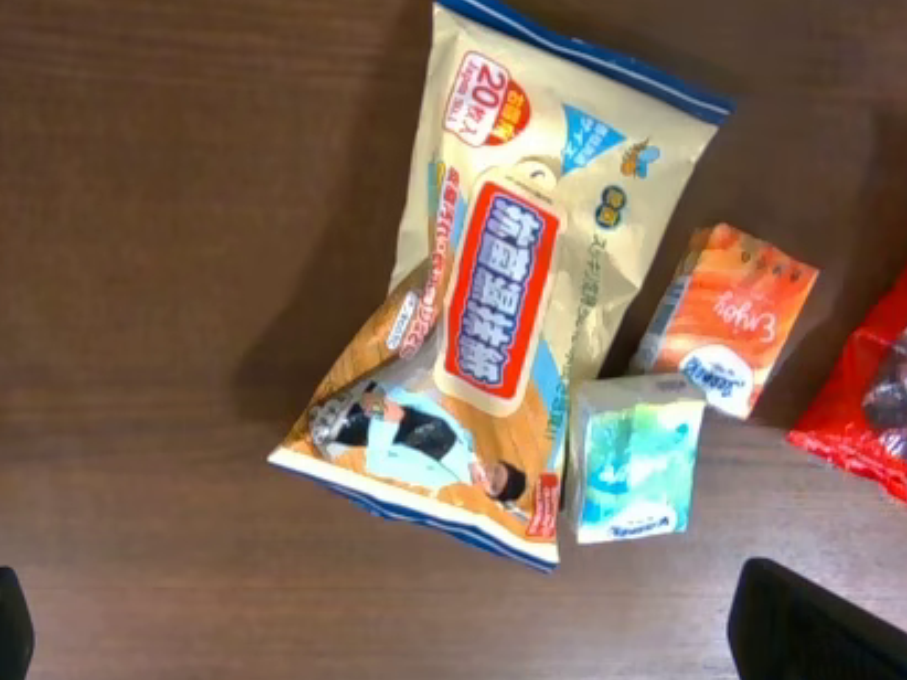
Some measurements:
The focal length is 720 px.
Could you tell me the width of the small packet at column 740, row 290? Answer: roughly 5.7 cm
